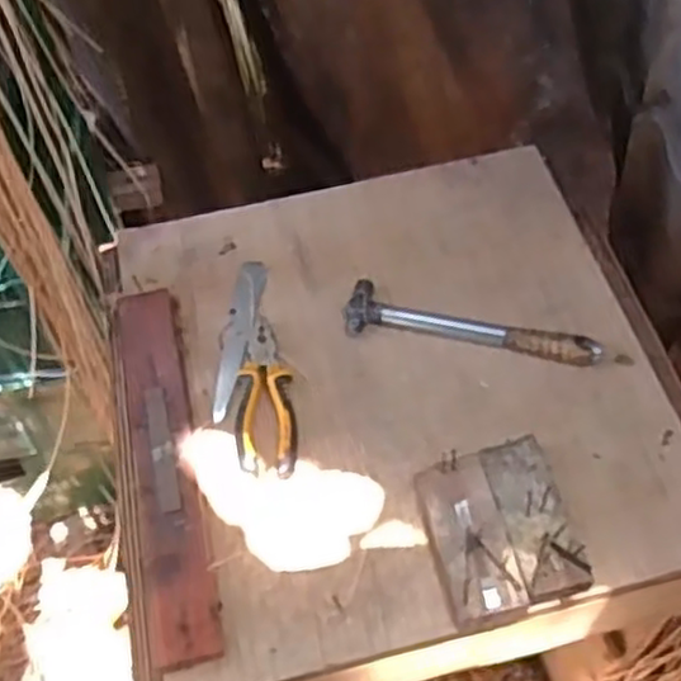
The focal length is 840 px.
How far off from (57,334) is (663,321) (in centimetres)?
86.1

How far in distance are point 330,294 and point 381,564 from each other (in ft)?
0.885

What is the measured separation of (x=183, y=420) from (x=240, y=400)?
0.052 meters

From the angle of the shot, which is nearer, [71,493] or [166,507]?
[166,507]

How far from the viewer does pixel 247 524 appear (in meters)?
0.701

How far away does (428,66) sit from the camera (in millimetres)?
988

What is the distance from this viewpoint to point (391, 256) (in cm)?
83.8

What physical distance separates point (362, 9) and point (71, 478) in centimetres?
91.4

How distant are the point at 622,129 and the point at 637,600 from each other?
58.7 cm

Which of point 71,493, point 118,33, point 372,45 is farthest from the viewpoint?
point 71,493

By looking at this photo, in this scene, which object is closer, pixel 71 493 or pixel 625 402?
pixel 625 402

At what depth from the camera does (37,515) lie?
1.448m

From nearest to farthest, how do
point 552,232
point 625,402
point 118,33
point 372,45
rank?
point 625,402
point 552,232
point 372,45
point 118,33

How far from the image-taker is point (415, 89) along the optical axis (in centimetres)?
101.7

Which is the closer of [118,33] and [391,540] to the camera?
[391,540]

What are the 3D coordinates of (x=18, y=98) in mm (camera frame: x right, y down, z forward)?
(-269, -202, 709)

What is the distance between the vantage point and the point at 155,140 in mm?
1287

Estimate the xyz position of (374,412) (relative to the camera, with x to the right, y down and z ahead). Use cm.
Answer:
(3.0, 6.4, 74.8)

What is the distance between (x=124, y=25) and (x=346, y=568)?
31.32 inches

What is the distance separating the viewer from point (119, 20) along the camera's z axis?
1.110m

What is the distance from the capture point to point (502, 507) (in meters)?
0.666

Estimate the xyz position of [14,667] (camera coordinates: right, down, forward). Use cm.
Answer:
(-49.7, 49.9, 133.0)

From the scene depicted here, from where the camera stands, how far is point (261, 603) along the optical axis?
0.667 m
